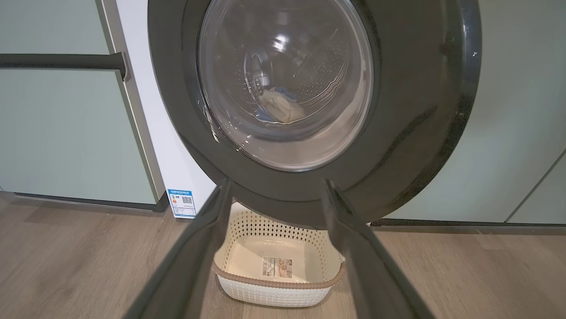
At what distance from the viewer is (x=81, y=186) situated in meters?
0.621

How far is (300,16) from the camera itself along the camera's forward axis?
383mm

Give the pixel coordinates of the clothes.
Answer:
(283,109)

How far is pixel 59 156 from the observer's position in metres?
0.558

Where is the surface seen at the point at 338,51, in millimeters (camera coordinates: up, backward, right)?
(196, -410, 101)

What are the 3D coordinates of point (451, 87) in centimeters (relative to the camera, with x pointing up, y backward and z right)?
(6.4, -19.9, 15.0)

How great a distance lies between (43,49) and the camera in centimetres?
39.9

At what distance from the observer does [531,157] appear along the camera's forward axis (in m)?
0.546

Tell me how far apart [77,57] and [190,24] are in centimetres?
25.3

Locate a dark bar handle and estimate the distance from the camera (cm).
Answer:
[50,60], 42.0 cm

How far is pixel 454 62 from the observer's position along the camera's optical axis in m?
0.191

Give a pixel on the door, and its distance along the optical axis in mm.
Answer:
[414,105], 230 mm

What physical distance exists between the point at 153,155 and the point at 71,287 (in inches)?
15.68

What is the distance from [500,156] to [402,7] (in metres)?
0.557

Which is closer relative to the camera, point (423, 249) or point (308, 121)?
point (308, 121)

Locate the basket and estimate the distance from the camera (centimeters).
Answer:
(279, 284), 42.3 centimeters

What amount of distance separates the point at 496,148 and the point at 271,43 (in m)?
0.566

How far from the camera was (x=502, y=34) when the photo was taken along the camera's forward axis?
14.92 inches

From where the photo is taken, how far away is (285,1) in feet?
1.217

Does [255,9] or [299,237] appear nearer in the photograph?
[255,9]

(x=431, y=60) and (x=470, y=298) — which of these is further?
(x=470, y=298)
